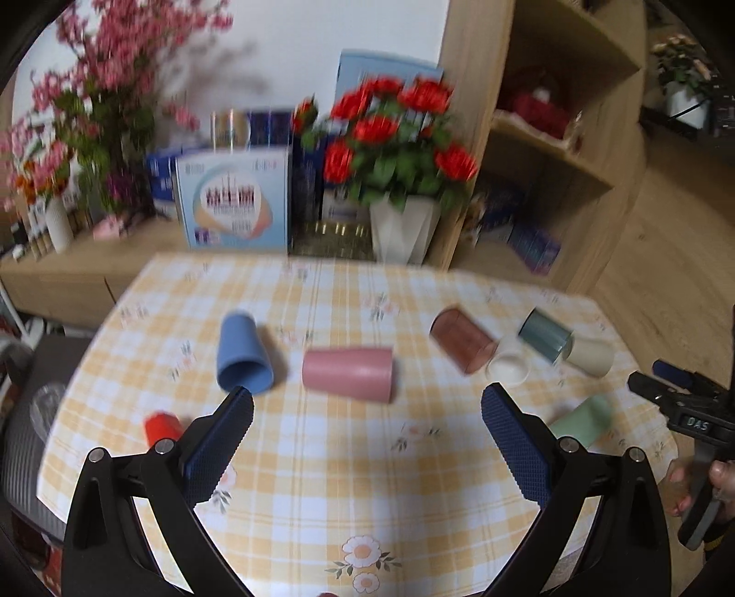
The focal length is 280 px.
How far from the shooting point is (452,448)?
307 millimetres

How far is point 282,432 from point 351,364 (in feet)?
0.384

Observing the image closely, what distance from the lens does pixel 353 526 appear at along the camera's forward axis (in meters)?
0.224

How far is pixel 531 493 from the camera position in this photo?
0.200 feet

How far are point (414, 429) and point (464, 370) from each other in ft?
0.397

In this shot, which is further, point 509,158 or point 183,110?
point 509,158

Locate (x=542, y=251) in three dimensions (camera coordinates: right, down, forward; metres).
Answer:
(0.517, -0.157, 0.698)

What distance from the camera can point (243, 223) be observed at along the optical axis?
1.938 feet

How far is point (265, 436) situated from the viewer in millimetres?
289

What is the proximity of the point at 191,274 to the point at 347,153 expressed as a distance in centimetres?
38.1

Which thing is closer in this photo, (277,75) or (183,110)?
(183,110)

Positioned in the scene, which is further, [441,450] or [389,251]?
[389,251]

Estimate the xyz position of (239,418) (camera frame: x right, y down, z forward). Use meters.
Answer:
(-0.048, 0.043, 0.093)

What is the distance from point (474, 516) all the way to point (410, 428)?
0.464 ft

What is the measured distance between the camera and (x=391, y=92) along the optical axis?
1.223ft

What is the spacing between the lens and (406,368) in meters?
0.399

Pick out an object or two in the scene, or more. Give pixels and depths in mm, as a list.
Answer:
- blue cup (244, 355): 294 mm
- yellow checked tablecloth (349, 464): 280 mm
- red cup (162, 427): 218 mm
- wooden shelf (551, 152): 417 mm
- pink cup (348, 373): 314 mm

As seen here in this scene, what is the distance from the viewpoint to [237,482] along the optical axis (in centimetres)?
23.9
